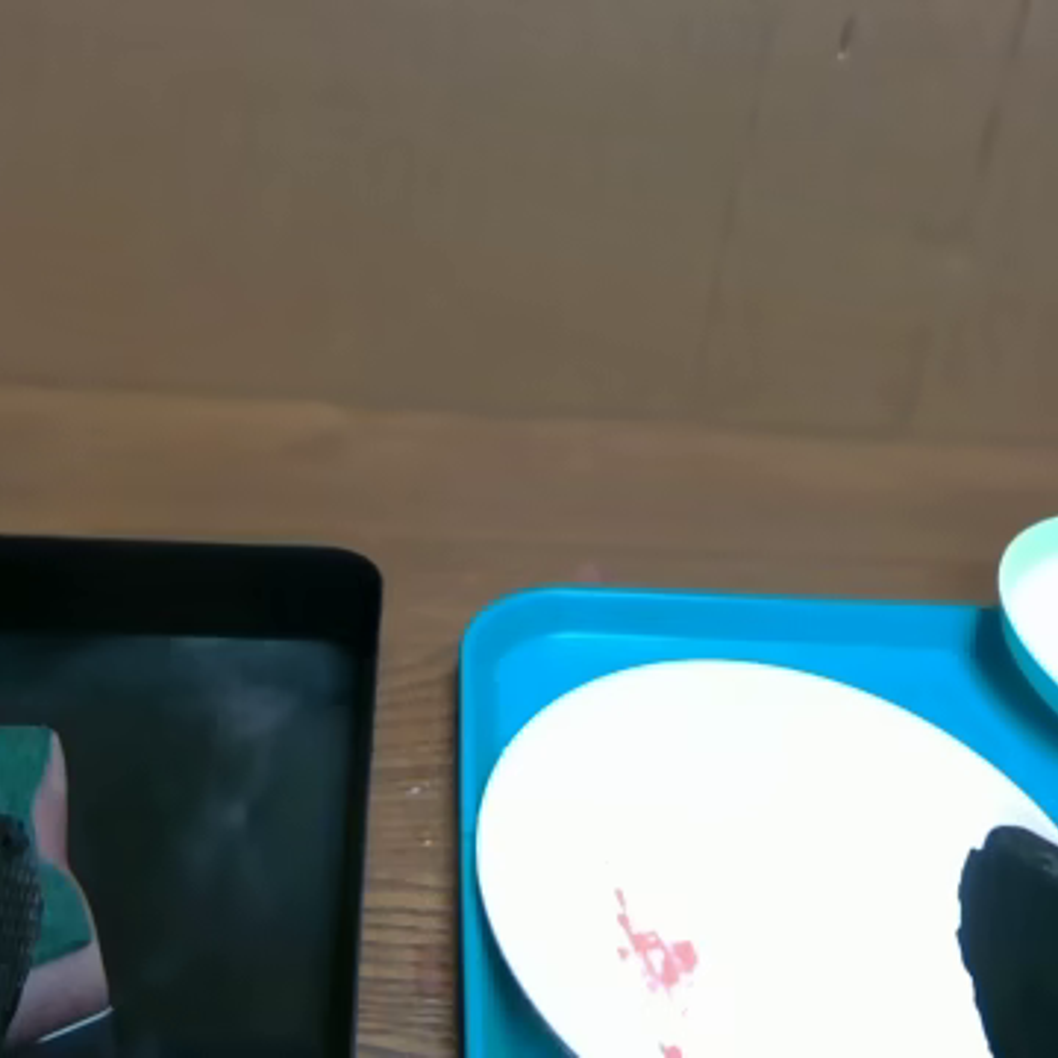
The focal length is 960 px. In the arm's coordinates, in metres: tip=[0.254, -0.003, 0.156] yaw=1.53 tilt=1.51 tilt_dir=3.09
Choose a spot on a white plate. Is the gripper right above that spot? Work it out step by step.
White plate: pixel (739, 818)
Spot straight below the gripper: below the image
Error right in the image ≈ 0.095 m
Error up in the image ≈ 0.164 m
Image right, in the arm's axes = (cos(yaw), sin(yaw)) = (cos(1.53), sin(1.53)) = (0.041, 0.999)
Image up, in the arm's axes = (-sin(yaw), cos(yaw)) = (-0.999, 0.041)
Move = error right × image right + error up × image up = 0.095 × (0.041, 0.999) + 0.164 × (-0.999, 0.041) = (-0.160, 0.102) m
New position = tip + move = (0.254, -0.003) + (-0.160, 0.102) = (0.094, 0.099) m
Length of the move = √((-0.160)² + 0.102²) = 0.190 m
Lined up (within 0.02 m)? 0.190 ≥ 0.02, so no
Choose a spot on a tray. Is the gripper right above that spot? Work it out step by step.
Tray: pixel (921, 650)
Spot straight below the gripper: below the image
Error right in the image ≈ 0.200 m
Error up in the image ≈ 0.271 m
Image right, in the arm's axes = (cos(yaw), sin(yaw)) = (cos(1.53), sin(1.53)) = (0.041, 0.999)
Image up, in the arm's axes = (-sin(yaw), cos(yaw)) = (-0.999, 0.041)
Move = error right × image right + error up × image up = 0.200 × (0.041, 0.999) + 0.271 × (-0.999, 0.041) = (-0.263, 0.211) m
New position = tip + move = (0.254, -0.003) + (-0.263, 0.211) = (-0.009, 0.208) m
Length of the move = √((-0.263)² + 0.211²) = 0.337 m
Lined up (within 0.02 m)? 0.337 ≥ 0.02, so no
